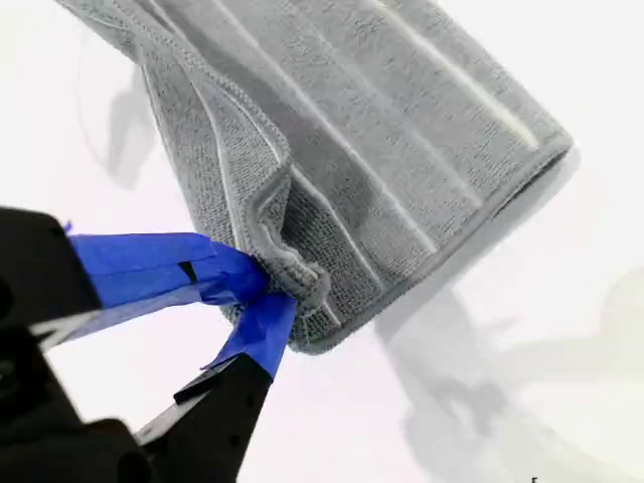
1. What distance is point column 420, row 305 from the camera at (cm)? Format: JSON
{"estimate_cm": 21.9}
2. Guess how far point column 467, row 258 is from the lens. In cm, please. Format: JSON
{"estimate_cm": 20.7}
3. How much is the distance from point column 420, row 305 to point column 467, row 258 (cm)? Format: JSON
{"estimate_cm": 3.2}
